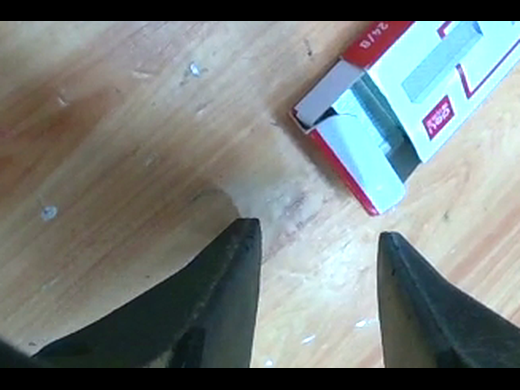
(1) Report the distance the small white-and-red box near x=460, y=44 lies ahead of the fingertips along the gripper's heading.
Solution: 3.9 centimetres
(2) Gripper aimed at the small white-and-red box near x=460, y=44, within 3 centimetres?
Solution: No
